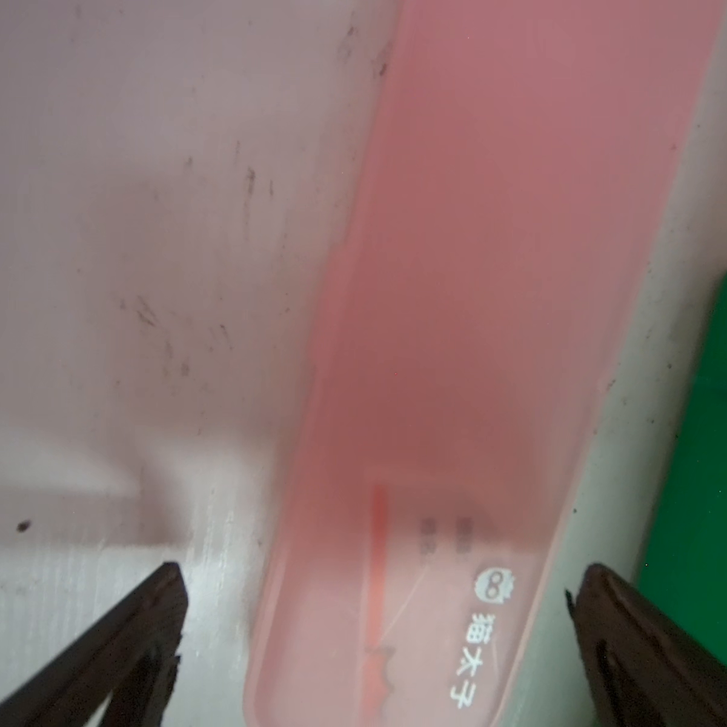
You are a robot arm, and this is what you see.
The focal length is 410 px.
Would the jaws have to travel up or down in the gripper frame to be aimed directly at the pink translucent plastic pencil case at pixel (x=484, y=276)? up
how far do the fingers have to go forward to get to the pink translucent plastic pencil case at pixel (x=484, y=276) 45 mm
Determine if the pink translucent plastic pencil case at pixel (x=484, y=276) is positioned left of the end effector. no
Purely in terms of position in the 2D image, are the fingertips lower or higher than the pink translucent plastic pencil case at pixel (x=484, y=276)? lower
